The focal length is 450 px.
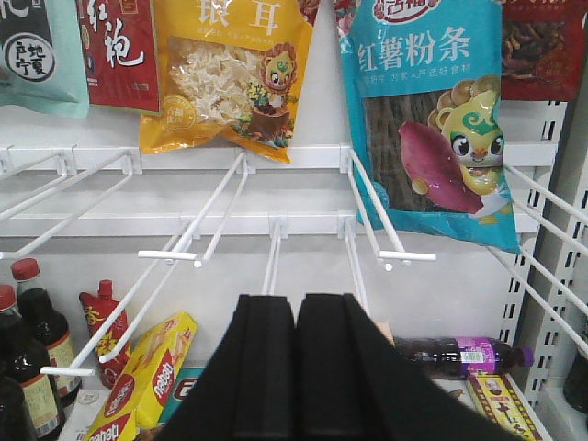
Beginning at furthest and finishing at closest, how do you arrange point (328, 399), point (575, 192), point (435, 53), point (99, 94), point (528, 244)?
point (528, 244) > point (575, 192) > point (99, 94) > point (435, 53) > point (328, 399)

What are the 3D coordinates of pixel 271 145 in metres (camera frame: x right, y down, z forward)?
(-0.027, -0.071, 0.562)

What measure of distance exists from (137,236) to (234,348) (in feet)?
1.988

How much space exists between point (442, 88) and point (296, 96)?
17.1 cm

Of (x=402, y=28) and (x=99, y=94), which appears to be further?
(x=99, y=94)

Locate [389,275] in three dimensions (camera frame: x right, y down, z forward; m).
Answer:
(0.146, 0.111, 0.689)

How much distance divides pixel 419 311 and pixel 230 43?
1.612ft

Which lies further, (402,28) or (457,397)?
(457,397)

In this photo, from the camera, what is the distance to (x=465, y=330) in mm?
731

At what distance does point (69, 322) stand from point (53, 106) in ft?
1.663

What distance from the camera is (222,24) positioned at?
478 mm

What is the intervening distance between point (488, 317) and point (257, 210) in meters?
0.408

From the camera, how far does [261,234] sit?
2.176 ft

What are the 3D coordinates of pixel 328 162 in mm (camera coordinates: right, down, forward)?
(47, -53, 594)

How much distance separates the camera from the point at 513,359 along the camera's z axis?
0.695 m

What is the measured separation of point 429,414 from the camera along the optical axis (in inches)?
2.69

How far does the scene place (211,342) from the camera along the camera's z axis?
2.406ft

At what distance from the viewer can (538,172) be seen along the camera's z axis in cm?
63.1

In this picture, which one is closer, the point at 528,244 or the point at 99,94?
the point at 99,94

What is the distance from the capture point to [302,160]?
593 millimetres

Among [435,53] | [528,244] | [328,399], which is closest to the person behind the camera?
[328,399]

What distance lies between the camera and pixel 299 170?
2.039 feet

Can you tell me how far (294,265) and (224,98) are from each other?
285 millimetres
